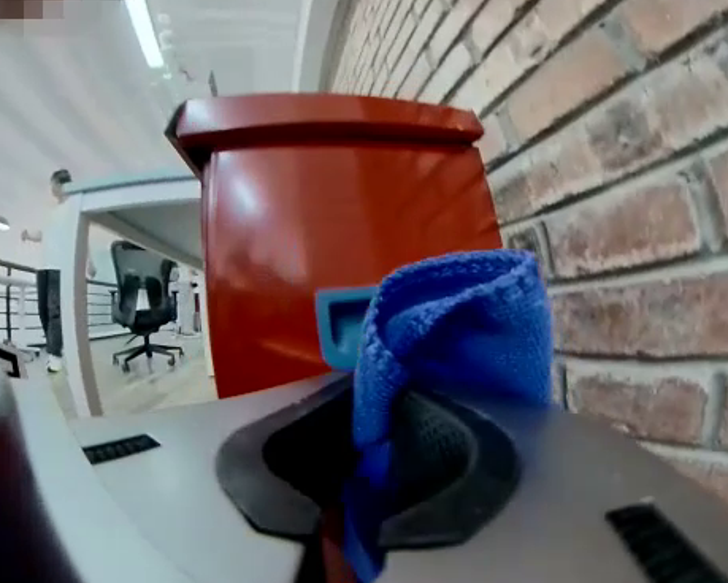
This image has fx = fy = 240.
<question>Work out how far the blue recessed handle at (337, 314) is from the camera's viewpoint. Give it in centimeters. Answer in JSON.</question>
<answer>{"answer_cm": 11.3}</answer>
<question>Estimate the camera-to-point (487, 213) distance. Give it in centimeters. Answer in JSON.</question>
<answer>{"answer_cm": 14.5}</answer>
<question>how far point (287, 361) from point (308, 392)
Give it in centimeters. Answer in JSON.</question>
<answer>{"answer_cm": 2.7}</answer>
